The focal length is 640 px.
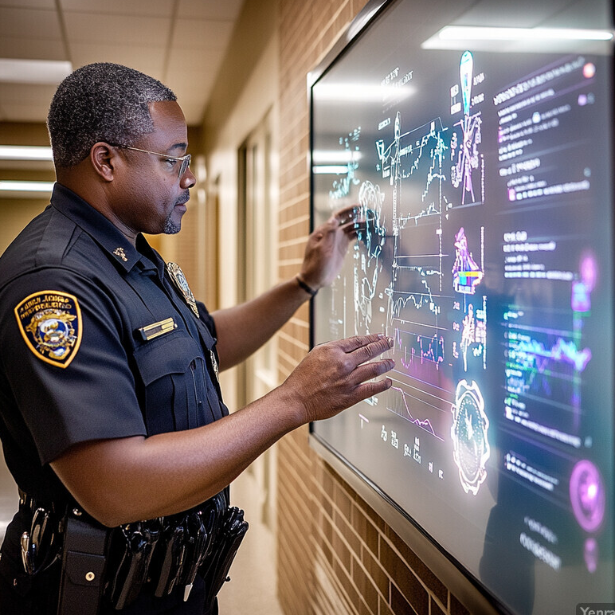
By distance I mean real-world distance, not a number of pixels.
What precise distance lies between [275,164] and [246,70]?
1131 millimetres

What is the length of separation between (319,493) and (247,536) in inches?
69.2

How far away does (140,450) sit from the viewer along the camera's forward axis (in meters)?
1.07

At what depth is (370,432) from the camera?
153cm

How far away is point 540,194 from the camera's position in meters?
0.82

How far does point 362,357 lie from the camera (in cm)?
114

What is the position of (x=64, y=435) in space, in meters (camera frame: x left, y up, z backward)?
(0.40, -0.21, -1.03)

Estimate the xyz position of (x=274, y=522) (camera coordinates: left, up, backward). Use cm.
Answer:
(18, -116, -343)

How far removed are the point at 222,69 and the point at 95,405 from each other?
458cm

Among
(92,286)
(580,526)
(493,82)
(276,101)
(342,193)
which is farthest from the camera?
(276,101)

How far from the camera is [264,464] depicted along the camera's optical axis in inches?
157

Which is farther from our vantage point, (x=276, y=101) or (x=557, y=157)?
(x=276, y=101)

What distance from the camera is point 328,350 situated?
114cm

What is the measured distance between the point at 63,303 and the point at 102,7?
3.49m

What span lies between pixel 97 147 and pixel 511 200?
87 centimetres

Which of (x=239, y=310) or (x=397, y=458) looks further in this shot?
(x=239, y=310)

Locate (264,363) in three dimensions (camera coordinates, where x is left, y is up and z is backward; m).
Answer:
(0.28, -0.37, -4.24)

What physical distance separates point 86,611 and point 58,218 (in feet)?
2.56

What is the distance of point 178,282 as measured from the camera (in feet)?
5.28

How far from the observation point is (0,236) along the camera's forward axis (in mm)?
7562

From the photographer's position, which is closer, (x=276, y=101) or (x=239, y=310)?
(x=239, y=310)

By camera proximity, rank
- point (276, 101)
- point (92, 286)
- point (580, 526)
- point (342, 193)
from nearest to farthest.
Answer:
point (580, 526)
point (92, 286)
point (342, 193)
point (276, 101)

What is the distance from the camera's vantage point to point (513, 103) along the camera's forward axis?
89 cm
